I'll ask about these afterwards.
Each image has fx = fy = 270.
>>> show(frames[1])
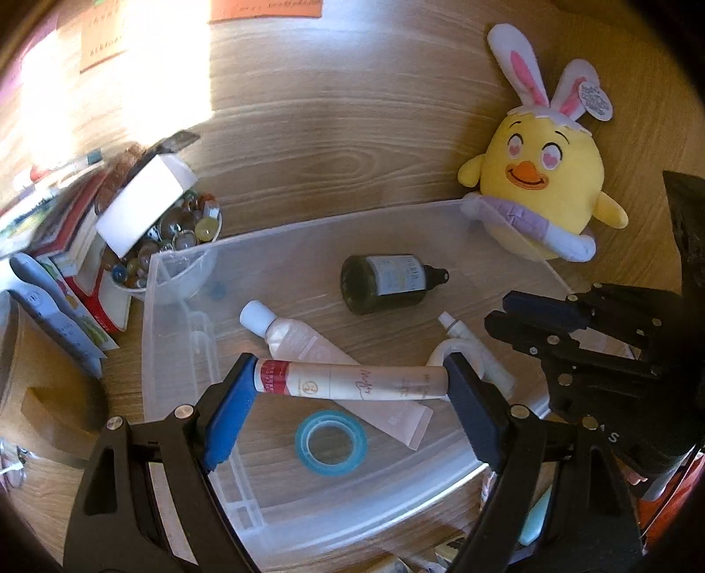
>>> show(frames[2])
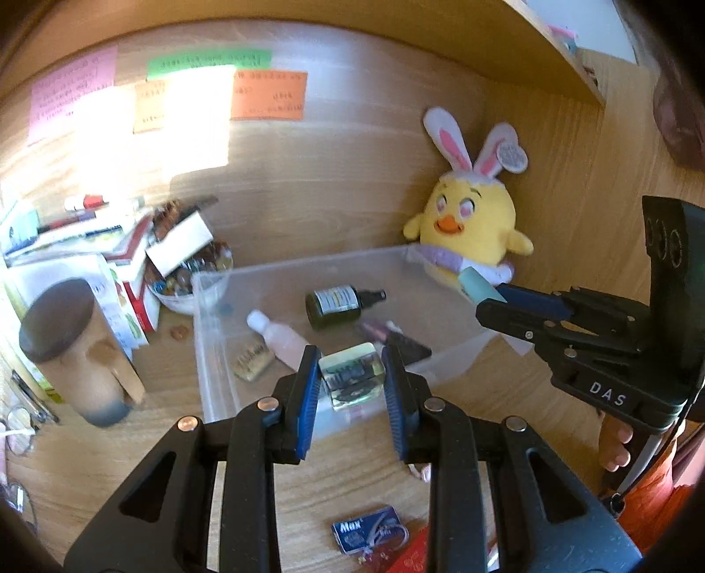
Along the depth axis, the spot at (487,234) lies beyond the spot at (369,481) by 151 millimeters.
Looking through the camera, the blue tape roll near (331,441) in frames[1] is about 142 millimeters away.
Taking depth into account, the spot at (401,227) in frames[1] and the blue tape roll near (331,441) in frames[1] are 154 millimeters apart.
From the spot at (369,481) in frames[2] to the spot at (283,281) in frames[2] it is 209 millimeters.
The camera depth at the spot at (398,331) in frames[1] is 202 millimeters.
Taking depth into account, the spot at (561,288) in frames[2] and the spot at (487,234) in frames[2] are 151 millimeters apart.
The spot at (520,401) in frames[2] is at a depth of 246 millimeters.
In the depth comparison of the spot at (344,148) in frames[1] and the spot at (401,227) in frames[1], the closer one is the spot at (401,227) in frames[1].
